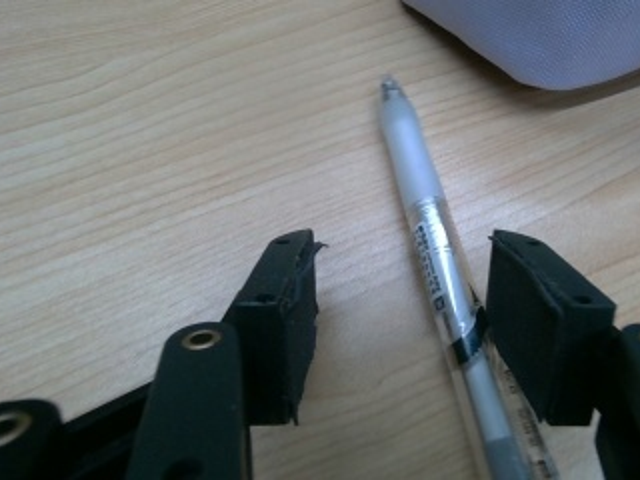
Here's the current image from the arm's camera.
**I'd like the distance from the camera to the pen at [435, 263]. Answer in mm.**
Roughly 93 millimeters.

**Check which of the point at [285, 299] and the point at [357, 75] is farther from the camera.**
The point at [357, 75].

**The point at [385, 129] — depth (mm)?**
Roughly 129 millimeters.

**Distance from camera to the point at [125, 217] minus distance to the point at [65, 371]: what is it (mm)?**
Roughly 21 millimeters.

